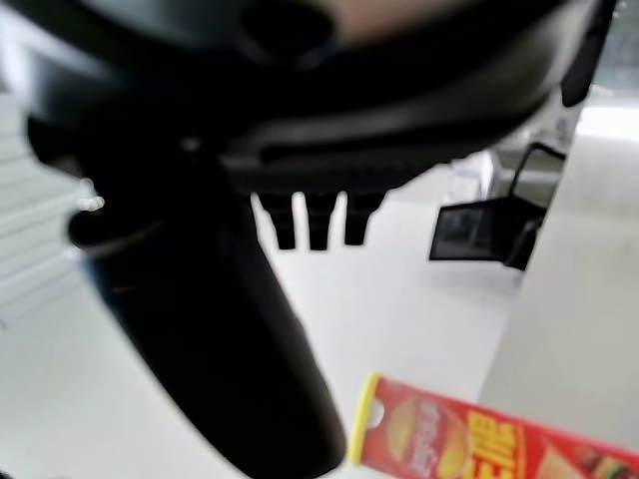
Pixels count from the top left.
Pixel [246, 207] or pixel [452, 351]: which one is nearer the camera?
Answer: pixel [246, 207]
Pixel [622, 77] or pixel [245, 233]: which one is nearer the camera?
Answer: pixel [245, 233]
Pixel [432, 109] or pixel [428, 327]: which one is nearer the camera?
Answer: pixel [432, 109]
Camera-to-pixel [286, 296] range? No need to be exact.
Answer: approx. 3 in
Pixel [452, 351] is how far from pixel [622, 77]? No need to be exact.
Answer: approx. 34 in
